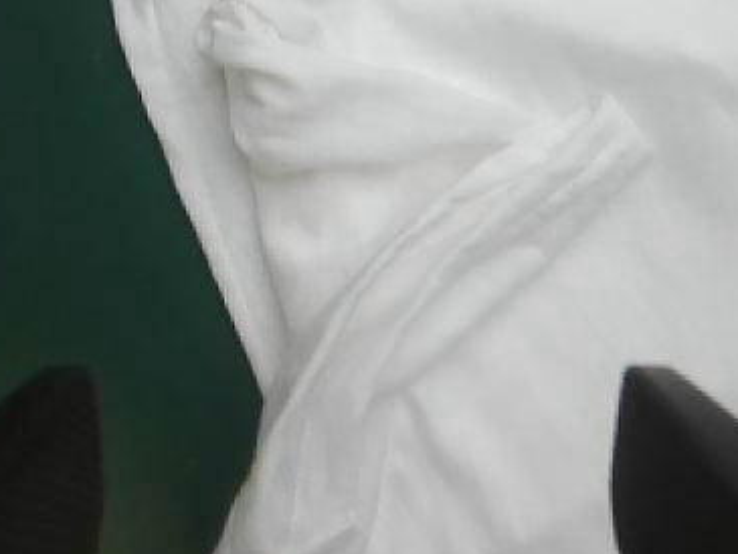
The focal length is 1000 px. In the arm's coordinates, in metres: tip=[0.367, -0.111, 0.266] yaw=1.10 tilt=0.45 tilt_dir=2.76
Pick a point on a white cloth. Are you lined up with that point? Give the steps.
White cloth: at (629, 71)
Spot straight below the gripper: (386, 334)
Offset right in the picture ≈ 0.076 m
Offset up in the picture ≈ 0.077 m
Picture right, in the arm's axes = (cos(yaw), sin(yaw)) = (cos(1.10), sin(1.10)) = (0.454, 0.891)
Picture up, in the arm's axes = (-sin(yaw), cos(yaw)) = (-0.891, 0.454)
Move = offset right × picture right + offset up × picture up = 0.076 × (0.454, 0.891) + 0.077 × (-0.891, 0.454) = (-0.034, 0.103) m
Target = tip + move = (0.367, -0.111) + (-0.034, 0.103) = (0.333, -0.008) m
Length of the move = √((-0.034)² + 0.103²) = 0.108 m
Lined up (within 0.02 m)? 0.108 ≥ 0.02, so no
